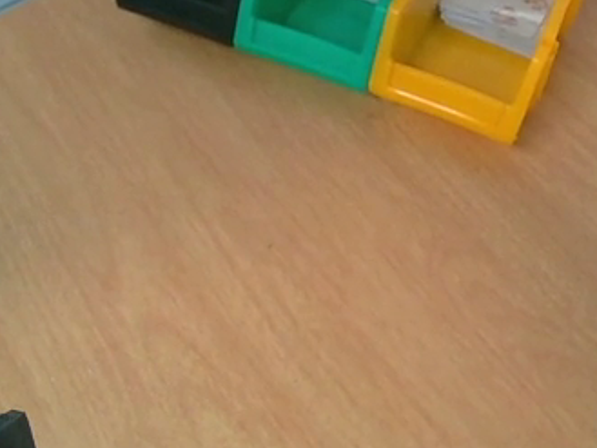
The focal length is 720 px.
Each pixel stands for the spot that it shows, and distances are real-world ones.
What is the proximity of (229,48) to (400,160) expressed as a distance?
0.189 meters

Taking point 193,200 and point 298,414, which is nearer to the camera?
point 298,414

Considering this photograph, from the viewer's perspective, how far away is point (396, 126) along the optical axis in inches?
22.10

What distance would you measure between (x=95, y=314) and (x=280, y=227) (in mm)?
142

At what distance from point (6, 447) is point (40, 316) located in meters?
0.446

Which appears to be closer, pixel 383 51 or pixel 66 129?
pixel 383 51

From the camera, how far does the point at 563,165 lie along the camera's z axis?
0.527 m

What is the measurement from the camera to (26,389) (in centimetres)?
48.8

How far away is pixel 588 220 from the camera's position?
1.644ft

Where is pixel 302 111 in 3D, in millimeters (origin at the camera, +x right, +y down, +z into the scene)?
(4, -92, 579)

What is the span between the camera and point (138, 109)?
1.963ft

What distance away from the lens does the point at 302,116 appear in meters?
0.577

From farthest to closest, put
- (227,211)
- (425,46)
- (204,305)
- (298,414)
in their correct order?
(425,46)
(227,211)
(204,305)
(298,414)

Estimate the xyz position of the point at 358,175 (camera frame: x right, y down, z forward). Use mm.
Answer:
(46, -38, 542)

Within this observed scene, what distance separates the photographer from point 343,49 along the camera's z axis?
545 mm

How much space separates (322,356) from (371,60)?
223 millimetres

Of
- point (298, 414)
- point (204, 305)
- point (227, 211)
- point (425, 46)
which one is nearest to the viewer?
point (298, 414)

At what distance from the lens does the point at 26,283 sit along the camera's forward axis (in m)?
0.529

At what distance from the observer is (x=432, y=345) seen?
0.469 metres

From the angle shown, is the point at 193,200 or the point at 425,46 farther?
the point at 425,46

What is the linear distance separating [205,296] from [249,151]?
0.125m

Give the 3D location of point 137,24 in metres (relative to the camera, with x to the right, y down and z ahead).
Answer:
(-0.145, -0.180, 0.650)

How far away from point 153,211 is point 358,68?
19.0 cm
